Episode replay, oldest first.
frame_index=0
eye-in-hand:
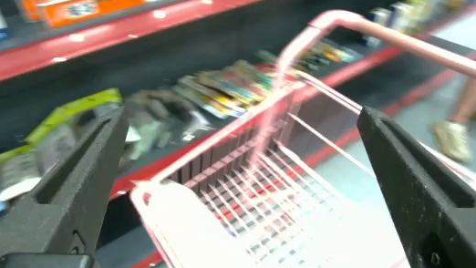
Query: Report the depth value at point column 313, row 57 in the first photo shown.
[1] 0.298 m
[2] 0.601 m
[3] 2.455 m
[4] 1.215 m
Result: [4] 1.215 m
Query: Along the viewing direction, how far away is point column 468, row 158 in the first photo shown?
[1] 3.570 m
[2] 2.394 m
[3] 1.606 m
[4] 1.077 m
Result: [3] 1.606 m
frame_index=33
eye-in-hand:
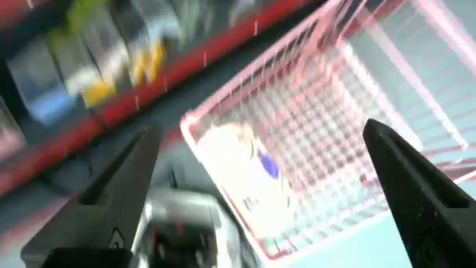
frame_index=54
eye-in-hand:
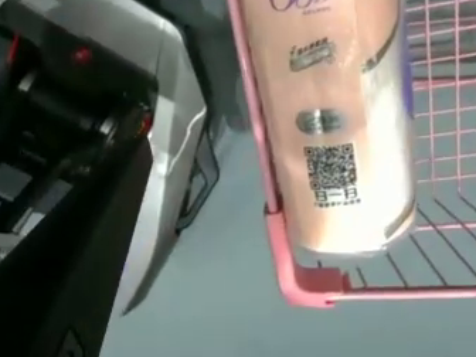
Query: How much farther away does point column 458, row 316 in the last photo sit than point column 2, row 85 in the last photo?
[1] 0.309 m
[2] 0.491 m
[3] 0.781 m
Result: [1] 0.309 m
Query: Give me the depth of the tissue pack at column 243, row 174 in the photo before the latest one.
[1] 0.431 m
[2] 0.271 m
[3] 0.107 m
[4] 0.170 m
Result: [1] 0.431 m
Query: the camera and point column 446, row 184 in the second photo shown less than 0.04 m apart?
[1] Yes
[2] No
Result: [2] No
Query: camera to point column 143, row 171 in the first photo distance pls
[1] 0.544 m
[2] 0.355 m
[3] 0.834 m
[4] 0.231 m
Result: [3] 0.834 m
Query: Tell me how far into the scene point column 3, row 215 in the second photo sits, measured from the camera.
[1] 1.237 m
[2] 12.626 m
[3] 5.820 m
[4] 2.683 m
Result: [1] 1.237 m
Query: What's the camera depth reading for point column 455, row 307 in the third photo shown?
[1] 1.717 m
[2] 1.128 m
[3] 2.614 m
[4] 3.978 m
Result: [2] 1.128 m
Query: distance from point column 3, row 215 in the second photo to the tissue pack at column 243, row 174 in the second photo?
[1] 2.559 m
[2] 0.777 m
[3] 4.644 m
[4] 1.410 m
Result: [4] 1.410 m
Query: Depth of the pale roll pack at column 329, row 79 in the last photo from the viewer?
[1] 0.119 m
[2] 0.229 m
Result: [2] 0.229 m
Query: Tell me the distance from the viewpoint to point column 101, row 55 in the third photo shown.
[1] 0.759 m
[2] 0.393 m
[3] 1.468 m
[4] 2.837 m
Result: [1] 0.759 m
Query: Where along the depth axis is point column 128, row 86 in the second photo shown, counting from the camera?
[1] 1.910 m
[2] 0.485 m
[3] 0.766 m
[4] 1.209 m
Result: [3] 0.766 m
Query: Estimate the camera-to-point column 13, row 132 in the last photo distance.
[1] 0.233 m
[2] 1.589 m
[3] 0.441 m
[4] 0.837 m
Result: [4] 0.837 m
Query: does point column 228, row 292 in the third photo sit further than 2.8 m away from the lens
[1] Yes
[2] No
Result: [2] No
